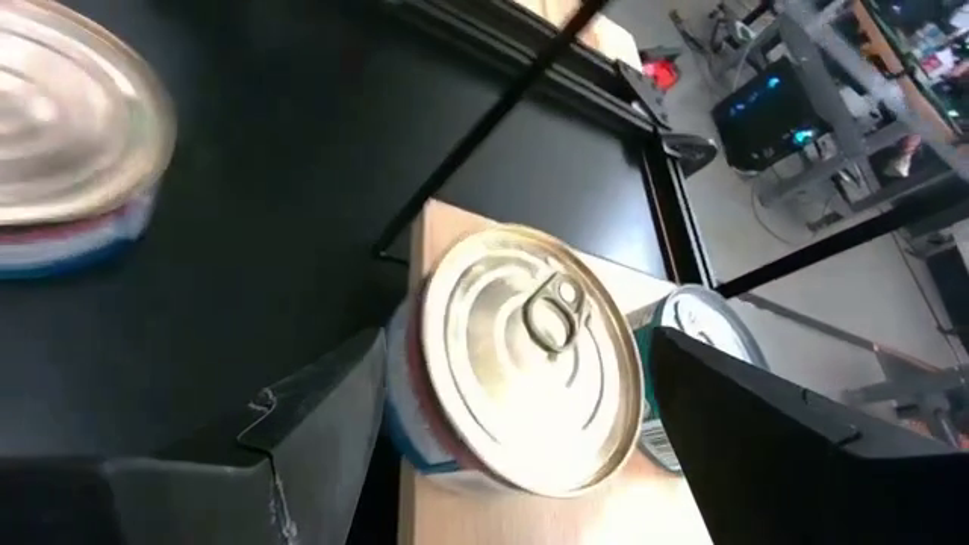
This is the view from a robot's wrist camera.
Distance of the placed can at (515, 364) from the lens? Use a full sentence.
From where the picture was taken, the placed can at (515, 364) is about 150mm away.
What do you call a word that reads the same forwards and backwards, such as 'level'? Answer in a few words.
It's called a palindrome
Gripper-to-placed can at (515, 364) alignment offset, please. Use a full sentence.
To line the gripper up with the placed can at (515, 364), it should move 1mm left and 24mm down.
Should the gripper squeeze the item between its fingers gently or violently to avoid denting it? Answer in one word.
Gently
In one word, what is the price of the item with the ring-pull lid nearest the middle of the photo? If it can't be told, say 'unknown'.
Unknown
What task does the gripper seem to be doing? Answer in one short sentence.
It seems to be picking up or placing a can on a light wooden surface.
